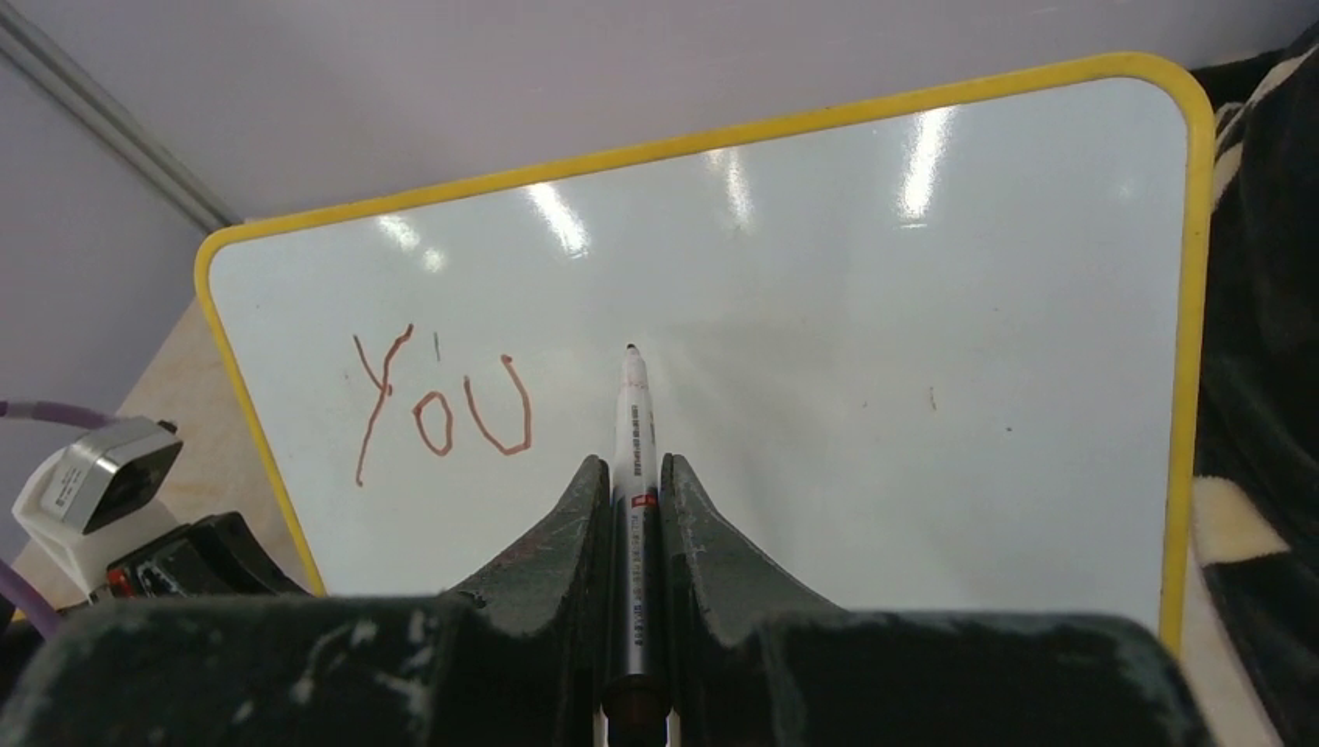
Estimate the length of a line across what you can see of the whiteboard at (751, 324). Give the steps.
Physical size ≈ 34.9 cm
Endpoints: (201, 294), (1196, 349)
Size in the image = √((1196 − 201)² + (349 − 294)²) = 997 px
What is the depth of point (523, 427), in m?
0.260
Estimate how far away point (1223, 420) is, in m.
0.330
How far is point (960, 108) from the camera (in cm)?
19.1
